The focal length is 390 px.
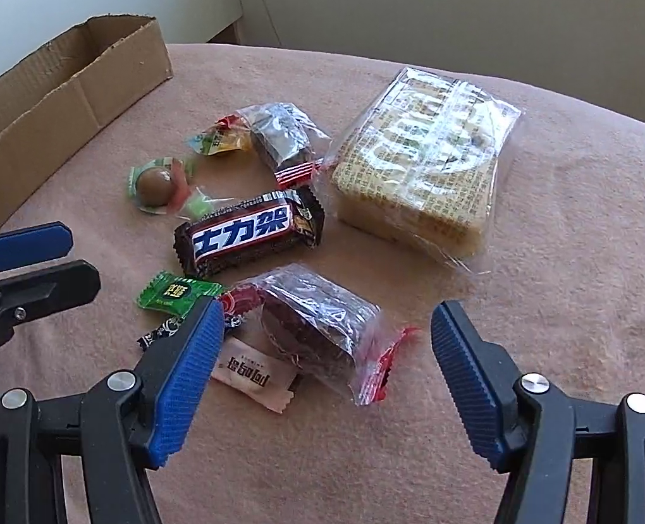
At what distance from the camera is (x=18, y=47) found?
32.3cm

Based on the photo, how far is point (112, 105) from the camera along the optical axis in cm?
28.7

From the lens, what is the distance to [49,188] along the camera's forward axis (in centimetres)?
25.4

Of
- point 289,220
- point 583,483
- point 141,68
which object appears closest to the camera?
point 583,483

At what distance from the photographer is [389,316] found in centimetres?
17.7

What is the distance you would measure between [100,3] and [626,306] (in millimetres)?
678

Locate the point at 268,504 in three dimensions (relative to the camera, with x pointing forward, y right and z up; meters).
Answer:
(0.133, -0.021, -0.098)

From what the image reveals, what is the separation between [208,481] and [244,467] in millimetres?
17

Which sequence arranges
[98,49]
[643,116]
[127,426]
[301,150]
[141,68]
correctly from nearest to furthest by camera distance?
[127,426] < [301,150] < [141,68] < [98,49] < [643,116]

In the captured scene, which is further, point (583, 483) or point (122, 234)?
point (122, 234)

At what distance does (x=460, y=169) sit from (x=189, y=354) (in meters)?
0.145

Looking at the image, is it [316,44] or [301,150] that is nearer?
[301,150]

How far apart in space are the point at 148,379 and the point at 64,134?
27.7cm

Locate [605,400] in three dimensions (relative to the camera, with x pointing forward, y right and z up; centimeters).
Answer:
(13.3, 12.5, -6.8)

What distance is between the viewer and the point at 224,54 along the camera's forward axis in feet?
1.107

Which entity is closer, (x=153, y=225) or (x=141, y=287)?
(x=141, y=287)

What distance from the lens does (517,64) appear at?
57.2 cm

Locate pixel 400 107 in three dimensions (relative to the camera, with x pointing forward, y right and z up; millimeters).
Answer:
(199, 43, 84)

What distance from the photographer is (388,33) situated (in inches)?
24.56

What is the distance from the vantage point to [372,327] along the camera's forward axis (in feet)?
0.466

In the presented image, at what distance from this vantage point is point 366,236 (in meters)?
0.204

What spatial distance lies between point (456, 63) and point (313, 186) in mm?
570

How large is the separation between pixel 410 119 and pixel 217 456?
18.9cm
